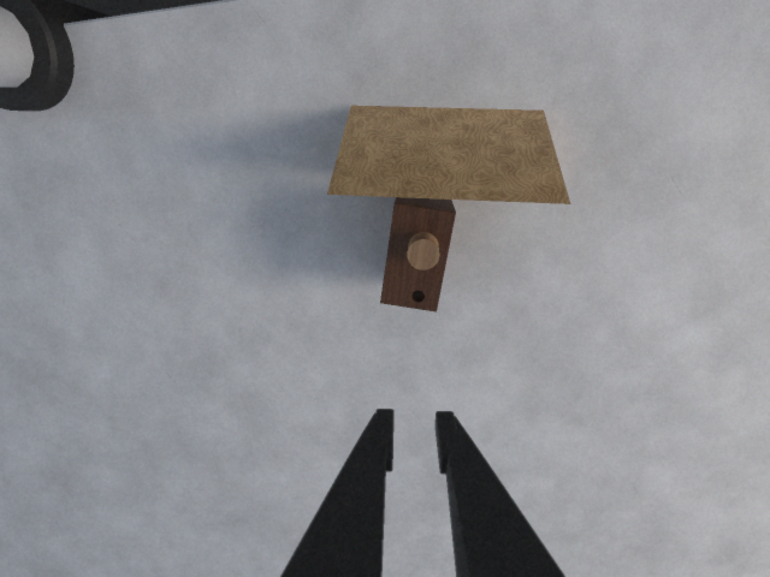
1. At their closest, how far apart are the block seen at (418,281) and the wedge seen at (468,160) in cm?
1.0
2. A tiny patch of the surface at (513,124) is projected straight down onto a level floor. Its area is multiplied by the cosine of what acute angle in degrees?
61
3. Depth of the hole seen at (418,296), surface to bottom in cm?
0.9
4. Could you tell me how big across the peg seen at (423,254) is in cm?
2.2
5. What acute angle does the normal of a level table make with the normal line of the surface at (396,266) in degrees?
0
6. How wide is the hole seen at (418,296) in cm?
1.0
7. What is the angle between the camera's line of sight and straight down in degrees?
22
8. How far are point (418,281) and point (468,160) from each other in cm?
9.2
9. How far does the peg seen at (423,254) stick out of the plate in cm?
2.0
